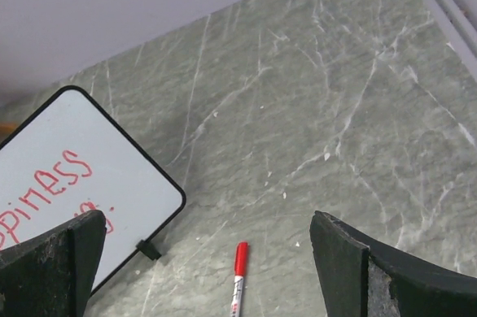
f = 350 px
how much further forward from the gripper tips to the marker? ~13.2 centimetres
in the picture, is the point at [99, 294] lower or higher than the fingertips lower
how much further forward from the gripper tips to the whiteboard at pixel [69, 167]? ~20.2 centimetres
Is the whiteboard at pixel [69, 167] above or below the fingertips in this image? above
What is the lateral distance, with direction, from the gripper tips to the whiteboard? 18.0 centimetres left
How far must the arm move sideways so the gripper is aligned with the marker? 3.1 centimetres right
